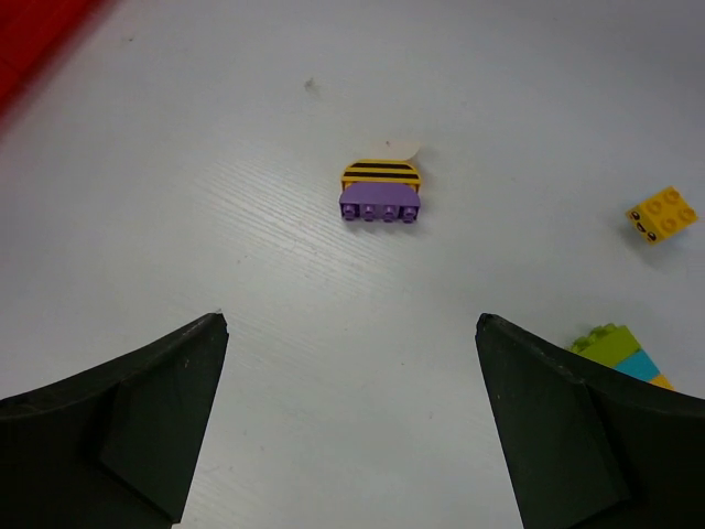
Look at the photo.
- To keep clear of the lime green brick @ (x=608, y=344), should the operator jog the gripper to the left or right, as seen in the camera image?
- left
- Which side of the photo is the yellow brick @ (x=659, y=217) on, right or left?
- right
